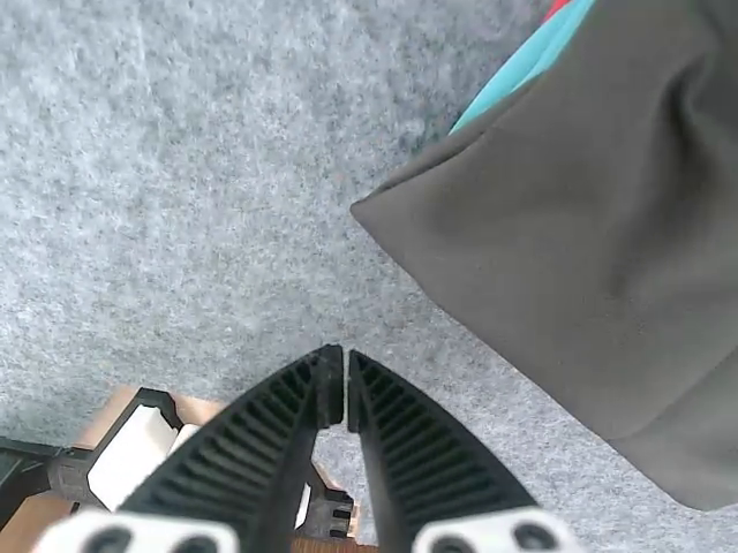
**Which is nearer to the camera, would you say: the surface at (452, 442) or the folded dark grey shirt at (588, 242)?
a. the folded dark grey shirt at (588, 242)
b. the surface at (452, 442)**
b. the surface at (452, 442)

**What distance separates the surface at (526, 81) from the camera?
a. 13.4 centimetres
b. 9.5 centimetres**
a. 13.4 centimetres

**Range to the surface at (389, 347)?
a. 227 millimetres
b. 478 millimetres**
a. 227 millimetres

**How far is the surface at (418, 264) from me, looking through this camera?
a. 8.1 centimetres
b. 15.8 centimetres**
b. 15.8 centimetres

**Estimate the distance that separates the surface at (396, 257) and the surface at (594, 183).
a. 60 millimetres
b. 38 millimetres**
a. 60 millimetres

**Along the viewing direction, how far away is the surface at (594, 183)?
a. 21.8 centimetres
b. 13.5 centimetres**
b. 13.5 centimetres

